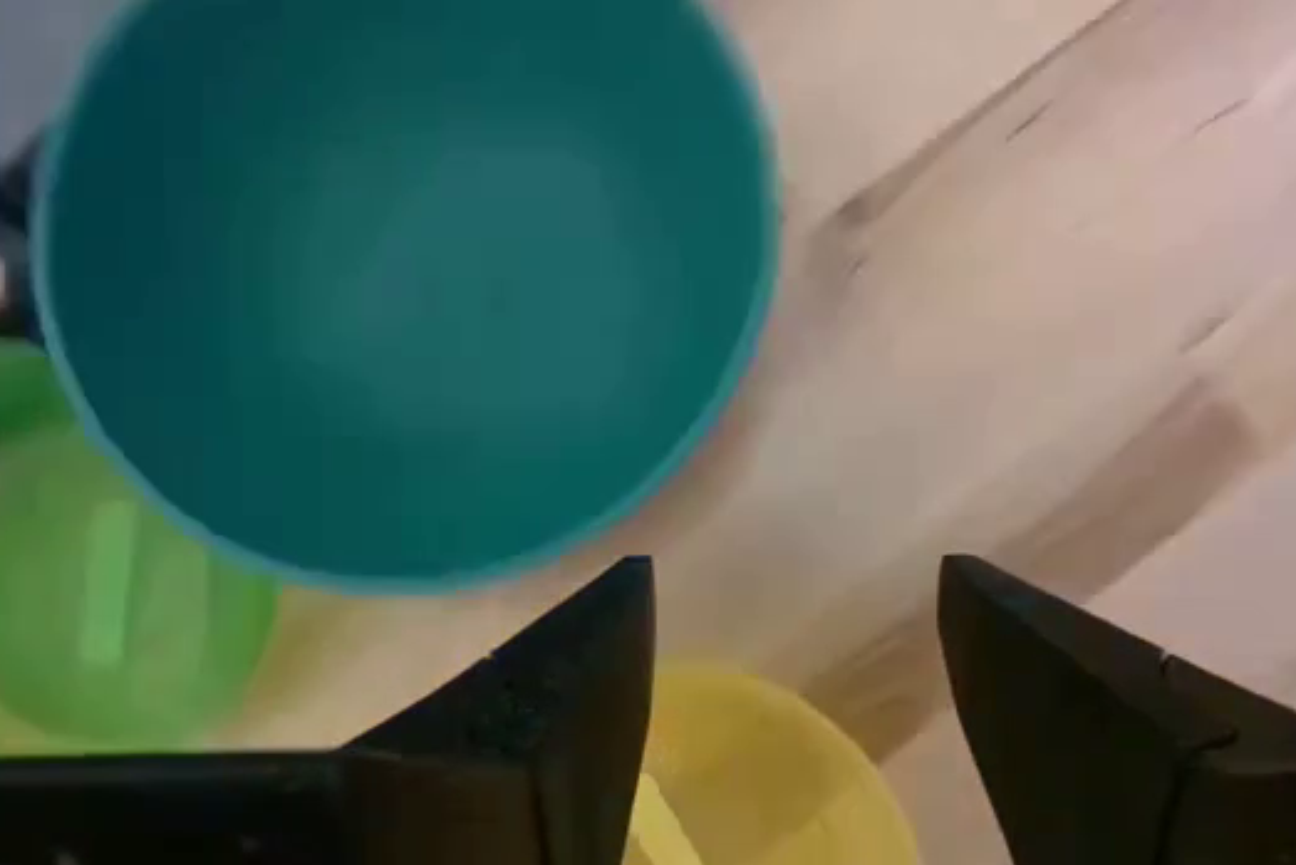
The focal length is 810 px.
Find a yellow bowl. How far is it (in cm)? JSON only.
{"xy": [757, 794], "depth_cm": 23.0}
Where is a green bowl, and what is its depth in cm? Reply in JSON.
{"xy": [75, 583], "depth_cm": 23.7}
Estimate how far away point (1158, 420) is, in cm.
23.3
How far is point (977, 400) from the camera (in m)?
0.236
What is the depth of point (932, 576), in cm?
23.3
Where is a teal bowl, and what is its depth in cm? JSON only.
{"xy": [397, 273], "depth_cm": 22.3}
